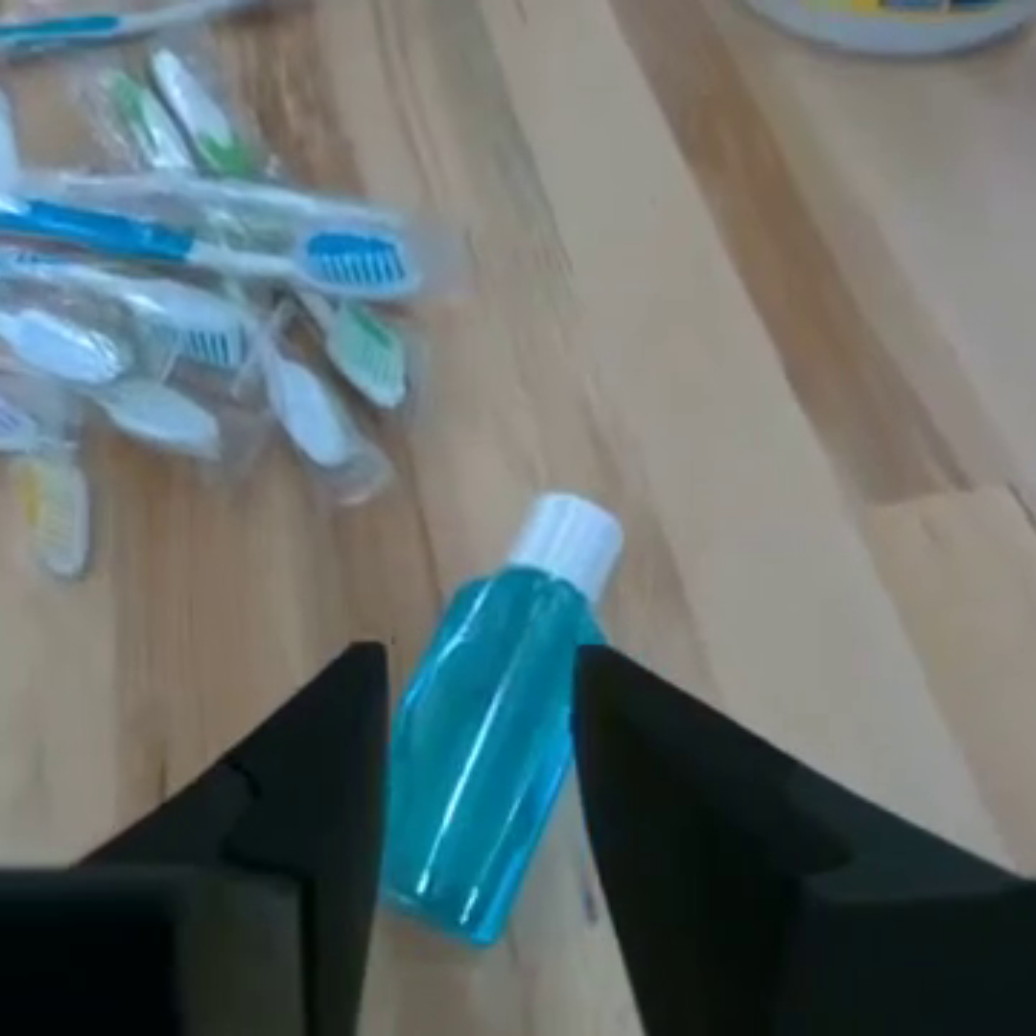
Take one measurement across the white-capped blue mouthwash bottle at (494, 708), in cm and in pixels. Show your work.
Physical span ≈ 9.3 cm
Edge pixels: (415, 913), (577, 498)
Span in the image = sqrt((577 - 415)^2 + (913 - 498)^2) = 445 px
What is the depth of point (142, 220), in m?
0.25
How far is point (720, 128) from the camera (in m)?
0.28
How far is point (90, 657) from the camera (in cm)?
21.5
